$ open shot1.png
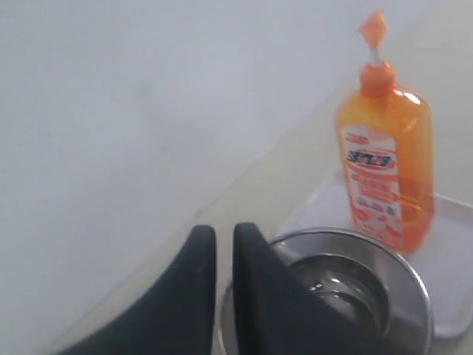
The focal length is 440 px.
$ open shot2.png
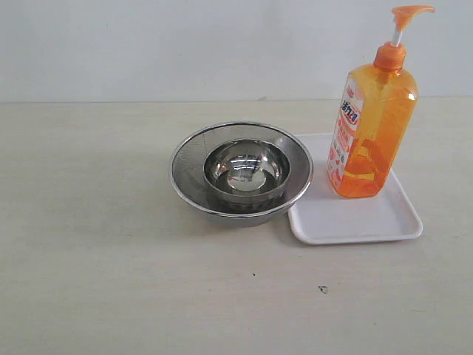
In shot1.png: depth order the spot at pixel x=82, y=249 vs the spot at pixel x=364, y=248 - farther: the spot at pixel x=82, y=249
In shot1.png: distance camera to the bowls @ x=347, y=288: 523 millimetres
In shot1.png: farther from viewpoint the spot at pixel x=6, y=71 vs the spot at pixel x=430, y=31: the spot at pixel x=430, y=31
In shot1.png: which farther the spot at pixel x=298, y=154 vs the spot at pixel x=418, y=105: the spot at pixel x=298, y=154
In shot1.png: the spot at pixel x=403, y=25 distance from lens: 968 millimetres
